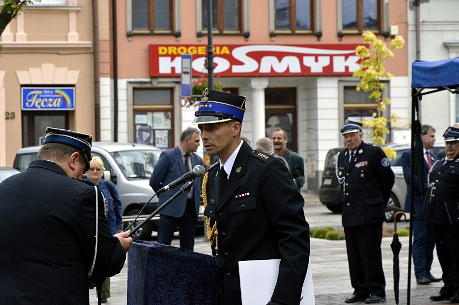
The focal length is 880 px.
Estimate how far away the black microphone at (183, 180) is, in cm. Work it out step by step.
Edge pixels: (156, 193), (204, 167)
Real span across the view ≈ 28.6 cm
Apparent span = √((204 - 156)² + (193 - 167)²) = 55 px
Distance = focal length · real span / apparent span = 880 · 28.6 / 55 = 457.6 cm
